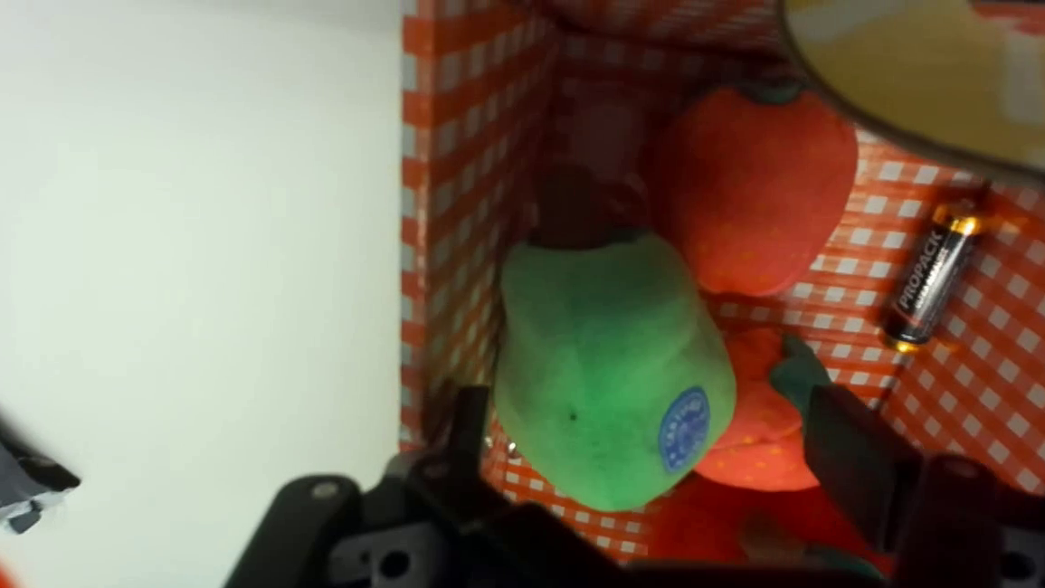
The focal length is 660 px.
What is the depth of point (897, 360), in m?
0.228
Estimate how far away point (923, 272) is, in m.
0.200
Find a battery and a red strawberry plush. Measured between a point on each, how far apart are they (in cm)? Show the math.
Battery: at (934, 276), depth: about 19.9 cm
Red strawberry plush: at (758, 458), depth: about 19.1 cm
Difference in the image plane: about 7.6 cm
Depth difference = 19.9 - 19.1 = 0.8 cm
Distance = sqrt(difference in the image plane^2 + depth difference^2) = sqrt(7.6^2 + 0.8^2) = 7.6 cm
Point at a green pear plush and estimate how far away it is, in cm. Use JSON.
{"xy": [613, 379], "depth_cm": 14.9}
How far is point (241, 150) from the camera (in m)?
0.215
